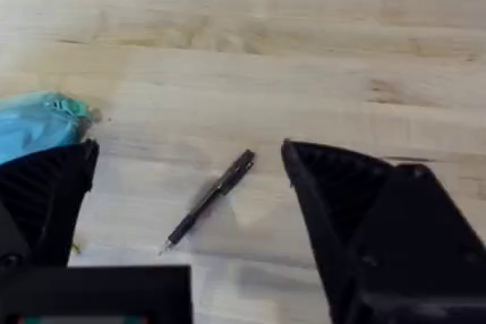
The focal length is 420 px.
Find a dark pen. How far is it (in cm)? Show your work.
Pixel: (209, 198)
Endpoints: (159, 253), (253, 153)
Span in pixels = √((253 − 159)² + (253 − 153)²) = 137 px
Actual span ≈ 14.8 cm
Depth = focal length × actual span ÷ span in pixels = 420 × 14.8 ÷ 137 = 45.4 cm
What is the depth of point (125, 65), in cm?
50.2
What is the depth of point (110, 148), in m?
0.479
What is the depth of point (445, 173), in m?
0.425
